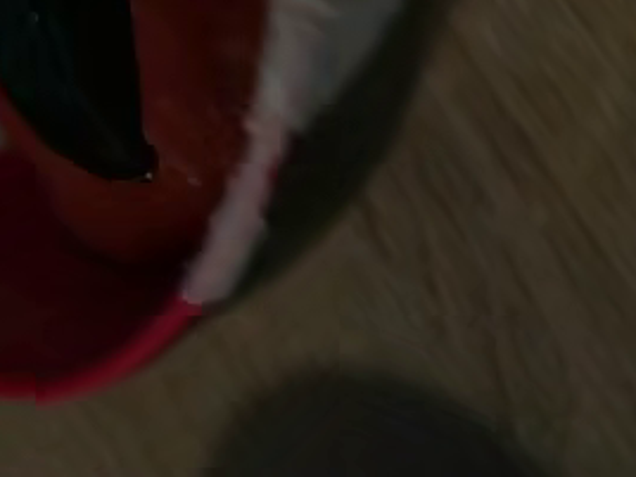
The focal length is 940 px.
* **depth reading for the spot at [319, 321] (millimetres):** 192
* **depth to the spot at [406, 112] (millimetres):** 170
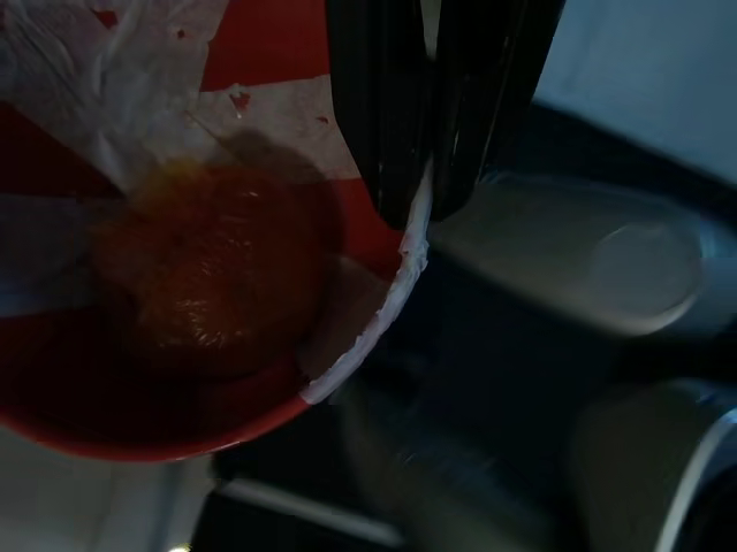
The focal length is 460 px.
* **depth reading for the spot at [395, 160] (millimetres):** 78
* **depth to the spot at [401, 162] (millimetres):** 78
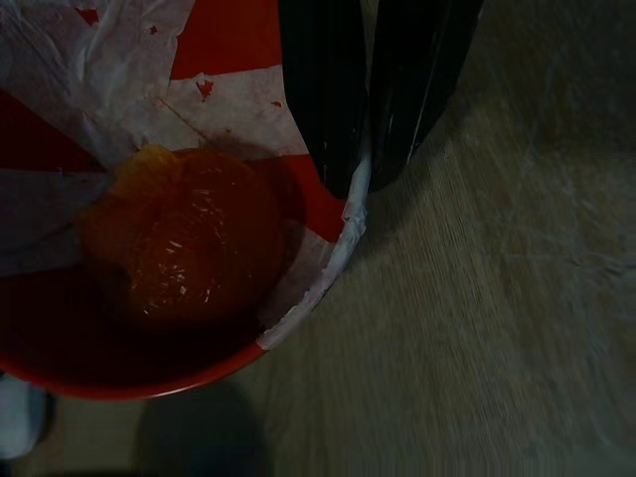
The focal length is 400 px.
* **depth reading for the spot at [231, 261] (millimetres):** 144
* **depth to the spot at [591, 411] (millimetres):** 140
